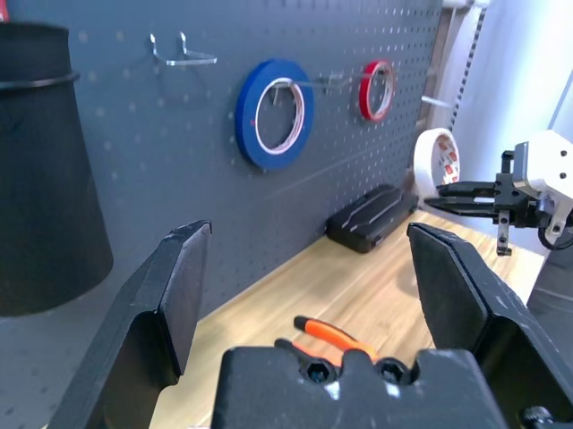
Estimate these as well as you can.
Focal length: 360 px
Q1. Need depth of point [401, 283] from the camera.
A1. It's 48.8 cm away.

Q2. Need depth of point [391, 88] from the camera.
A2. It's 55.8 cm away.

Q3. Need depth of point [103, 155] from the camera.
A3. It's 26.7 cm away.

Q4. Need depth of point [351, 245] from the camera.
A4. It's 54.8 cm away.

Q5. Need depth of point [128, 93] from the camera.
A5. It's 26.4 cm away.

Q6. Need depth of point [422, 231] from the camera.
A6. It's 11.2 cm away.

